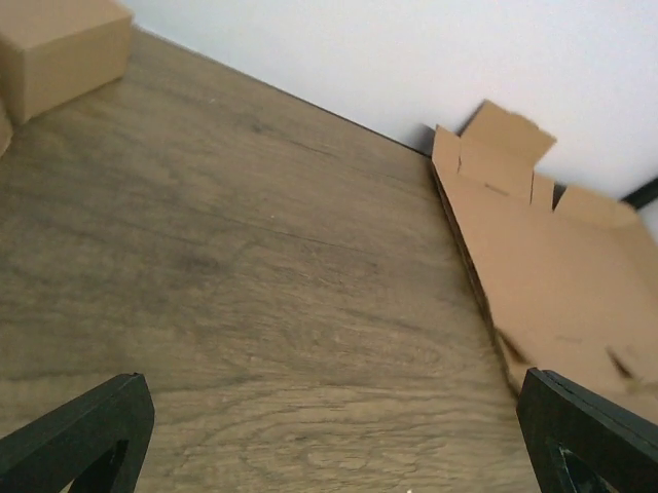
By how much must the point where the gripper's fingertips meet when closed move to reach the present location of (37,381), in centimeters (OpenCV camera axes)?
(-15.7, 3.5, 11.6)

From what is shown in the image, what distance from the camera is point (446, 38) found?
1.642 feet

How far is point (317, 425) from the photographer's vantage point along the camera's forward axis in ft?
0.915

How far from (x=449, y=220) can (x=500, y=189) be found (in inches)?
7.16

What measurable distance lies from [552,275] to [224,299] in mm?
493

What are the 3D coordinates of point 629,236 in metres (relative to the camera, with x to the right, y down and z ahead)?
(0.587, -0.026, 0.788)

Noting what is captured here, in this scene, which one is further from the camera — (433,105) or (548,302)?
(433,105)

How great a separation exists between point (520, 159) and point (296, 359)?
0.571m

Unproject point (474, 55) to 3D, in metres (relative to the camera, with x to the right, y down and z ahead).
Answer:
(0.186, -0.255, 0.525)

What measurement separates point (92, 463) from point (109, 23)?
1.114ft

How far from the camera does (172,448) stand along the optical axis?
0.226 m

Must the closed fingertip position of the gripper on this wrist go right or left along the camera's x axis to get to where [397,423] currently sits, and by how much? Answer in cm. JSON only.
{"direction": "right", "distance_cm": 5.0}

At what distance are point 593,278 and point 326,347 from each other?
543mm

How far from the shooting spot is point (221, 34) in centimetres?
46.4

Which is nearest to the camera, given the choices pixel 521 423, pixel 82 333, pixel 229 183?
pixel 521 423

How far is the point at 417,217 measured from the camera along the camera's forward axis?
19.82 inches

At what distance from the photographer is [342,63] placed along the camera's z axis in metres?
0.510

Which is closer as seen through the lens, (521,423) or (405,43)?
(521,423)

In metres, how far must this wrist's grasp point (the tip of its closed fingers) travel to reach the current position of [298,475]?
0.193

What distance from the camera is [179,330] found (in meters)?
0.266

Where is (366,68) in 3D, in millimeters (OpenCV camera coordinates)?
(43, -236, 521)

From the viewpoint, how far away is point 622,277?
70.3cm

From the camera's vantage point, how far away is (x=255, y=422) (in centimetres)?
25.8

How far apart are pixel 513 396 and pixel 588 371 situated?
0.520ft

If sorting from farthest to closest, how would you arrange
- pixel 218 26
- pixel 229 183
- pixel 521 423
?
pixel 218 26 > pixel 229 183 > pixel 521 423

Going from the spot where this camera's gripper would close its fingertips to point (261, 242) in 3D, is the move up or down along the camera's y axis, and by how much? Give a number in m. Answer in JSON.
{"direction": "up", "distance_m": 0.041}

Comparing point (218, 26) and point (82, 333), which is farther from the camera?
point (218, 26)
